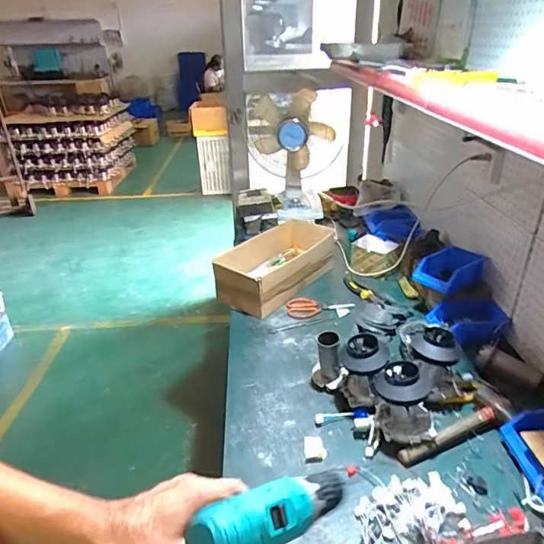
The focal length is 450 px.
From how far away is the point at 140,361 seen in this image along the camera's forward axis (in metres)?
2.381

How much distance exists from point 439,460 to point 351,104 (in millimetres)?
2145

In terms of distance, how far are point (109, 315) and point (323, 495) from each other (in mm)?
2552

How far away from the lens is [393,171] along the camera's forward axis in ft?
7.746

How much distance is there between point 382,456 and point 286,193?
4.696 feet

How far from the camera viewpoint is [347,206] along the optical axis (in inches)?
79.12

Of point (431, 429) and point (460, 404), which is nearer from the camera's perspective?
point (431, 429)

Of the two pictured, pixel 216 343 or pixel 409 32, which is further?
pixel 216 343

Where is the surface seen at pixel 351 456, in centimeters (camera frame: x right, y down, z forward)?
(16.1, 37.3, 91.4)

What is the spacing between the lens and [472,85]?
103.6cm

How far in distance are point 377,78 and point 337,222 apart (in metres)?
0.815

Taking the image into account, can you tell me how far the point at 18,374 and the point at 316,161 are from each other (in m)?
1.856

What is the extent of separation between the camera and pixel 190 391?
6.839ft

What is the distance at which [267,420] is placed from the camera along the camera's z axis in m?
1.007

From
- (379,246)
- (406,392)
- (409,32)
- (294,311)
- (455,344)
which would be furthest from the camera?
(409,32)

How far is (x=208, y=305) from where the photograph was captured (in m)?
2.652

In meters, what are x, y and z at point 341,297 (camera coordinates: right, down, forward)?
(0.226, 0.083, 1.464)

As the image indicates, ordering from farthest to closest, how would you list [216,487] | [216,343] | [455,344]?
1. [216,343]
2. [455,344]
3. [216,487]

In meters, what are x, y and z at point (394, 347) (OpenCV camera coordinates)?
(0.337, 0.207, 1.241)

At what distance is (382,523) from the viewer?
77.5cm

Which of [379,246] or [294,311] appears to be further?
[379,246]

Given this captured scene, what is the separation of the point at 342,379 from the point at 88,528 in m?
0.755

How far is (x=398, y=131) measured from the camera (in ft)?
7.094
